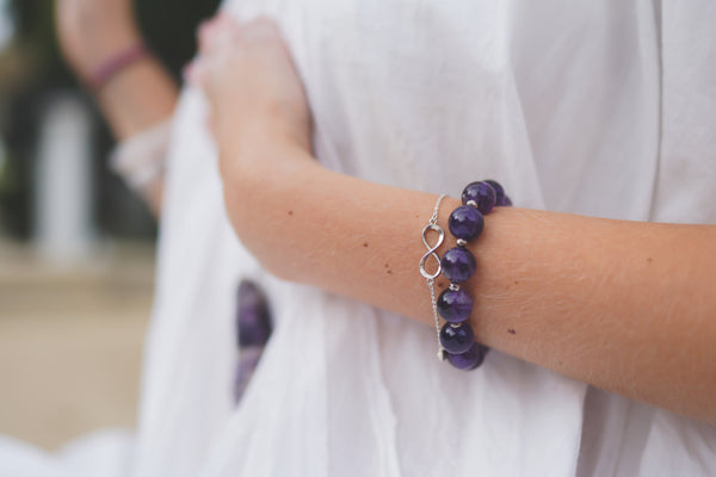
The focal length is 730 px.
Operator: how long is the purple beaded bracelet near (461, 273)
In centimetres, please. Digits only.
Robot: 6.1
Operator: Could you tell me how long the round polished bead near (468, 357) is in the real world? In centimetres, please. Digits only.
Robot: 1.4
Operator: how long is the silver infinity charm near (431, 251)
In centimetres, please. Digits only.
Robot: 1.8
